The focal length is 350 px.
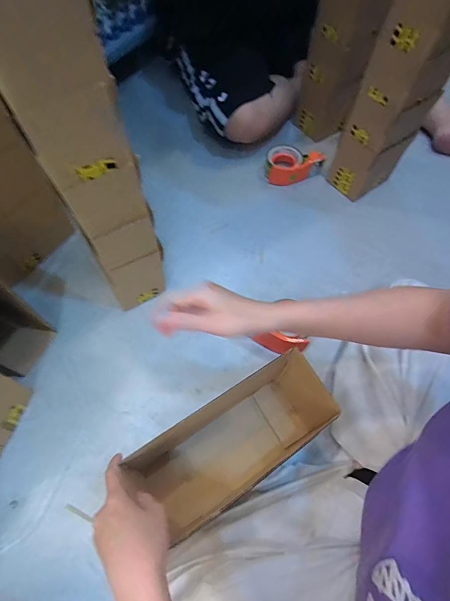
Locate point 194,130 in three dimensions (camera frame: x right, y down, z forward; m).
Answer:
(-0.088, -0.487, 0.996)

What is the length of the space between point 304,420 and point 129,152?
459 mm

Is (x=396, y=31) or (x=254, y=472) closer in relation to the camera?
(x=254, y=472)

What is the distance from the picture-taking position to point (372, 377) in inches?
23.94

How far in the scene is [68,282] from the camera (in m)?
0.761

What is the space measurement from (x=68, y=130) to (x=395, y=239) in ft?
2.592

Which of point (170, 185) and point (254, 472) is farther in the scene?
point (170, 185)

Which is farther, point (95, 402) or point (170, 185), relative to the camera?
point (170, 185)

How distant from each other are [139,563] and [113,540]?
0.111 ft

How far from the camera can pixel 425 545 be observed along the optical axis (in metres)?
0.262

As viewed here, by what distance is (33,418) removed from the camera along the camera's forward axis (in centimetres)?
63.2

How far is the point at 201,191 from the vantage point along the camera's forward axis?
925mm

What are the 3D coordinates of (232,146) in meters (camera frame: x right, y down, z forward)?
(0.021, -0.443, 1.001)

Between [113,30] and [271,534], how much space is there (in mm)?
1261

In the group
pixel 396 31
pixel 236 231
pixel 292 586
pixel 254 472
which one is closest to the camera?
pixel 292 586

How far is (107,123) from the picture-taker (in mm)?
399

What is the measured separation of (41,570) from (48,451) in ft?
0.564

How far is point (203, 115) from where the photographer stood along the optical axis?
0.913 m

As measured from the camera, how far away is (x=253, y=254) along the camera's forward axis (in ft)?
2.708

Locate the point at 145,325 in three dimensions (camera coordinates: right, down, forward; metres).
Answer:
(-0.165, 0.051, 0.716)

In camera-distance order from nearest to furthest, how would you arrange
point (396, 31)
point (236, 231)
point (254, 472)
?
point (254, 472)
point (396, 31)
point (236, 231)

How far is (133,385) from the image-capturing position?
0.671 m

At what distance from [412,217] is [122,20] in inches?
38.80
